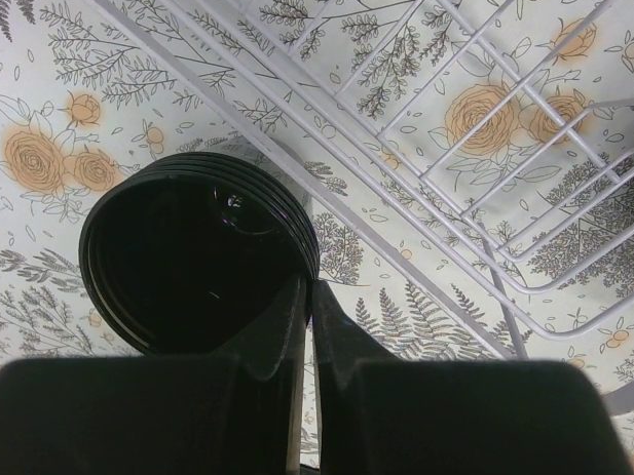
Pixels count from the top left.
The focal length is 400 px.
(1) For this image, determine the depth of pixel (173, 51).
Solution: 22.2 centimetres
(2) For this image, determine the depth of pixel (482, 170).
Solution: 23.6 centimetres
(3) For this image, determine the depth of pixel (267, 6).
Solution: 20.8 centimetres
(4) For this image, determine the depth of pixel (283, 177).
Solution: 24.9 centimetres
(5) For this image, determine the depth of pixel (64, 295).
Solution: 31.1 centimetres
